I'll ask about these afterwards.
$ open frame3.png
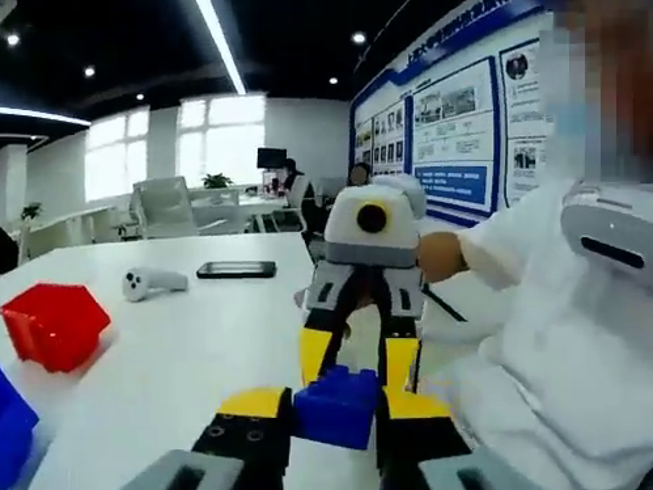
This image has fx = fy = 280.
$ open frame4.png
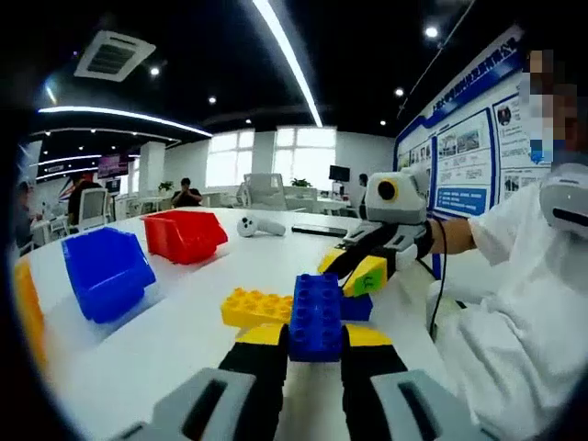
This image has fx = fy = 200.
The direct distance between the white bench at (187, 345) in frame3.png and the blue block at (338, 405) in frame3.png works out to 0.279 metres.
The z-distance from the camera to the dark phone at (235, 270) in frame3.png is 0.545 metres.
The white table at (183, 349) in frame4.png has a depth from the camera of 0.124 metres.
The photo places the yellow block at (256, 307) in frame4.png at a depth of 0.143 metres.
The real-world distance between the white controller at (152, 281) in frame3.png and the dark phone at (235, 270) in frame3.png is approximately 0.177 metres.
